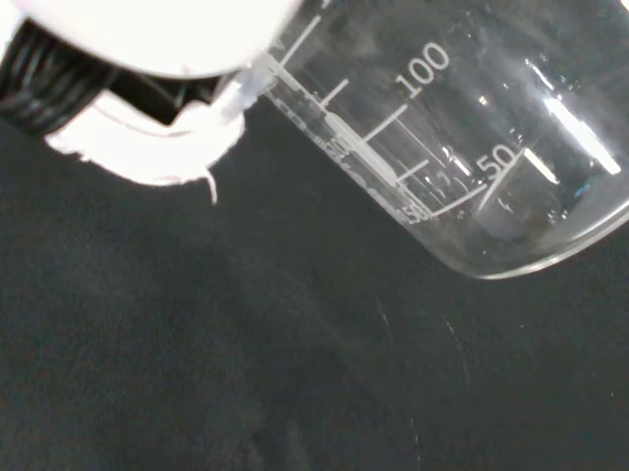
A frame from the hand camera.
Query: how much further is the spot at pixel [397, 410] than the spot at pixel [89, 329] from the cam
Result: 3.8 cm
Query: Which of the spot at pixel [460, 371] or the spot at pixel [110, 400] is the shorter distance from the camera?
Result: the spot at pixel [110, 400]
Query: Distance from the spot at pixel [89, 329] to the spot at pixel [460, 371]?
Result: 16.1 cm
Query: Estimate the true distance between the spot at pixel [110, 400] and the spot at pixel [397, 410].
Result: 12.0 cm
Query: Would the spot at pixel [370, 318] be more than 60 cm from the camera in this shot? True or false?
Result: false
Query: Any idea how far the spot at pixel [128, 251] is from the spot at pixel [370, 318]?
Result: 10.6 cm
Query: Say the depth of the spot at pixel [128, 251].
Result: 23.4 cm
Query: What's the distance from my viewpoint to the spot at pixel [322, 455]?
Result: 25.0 cm
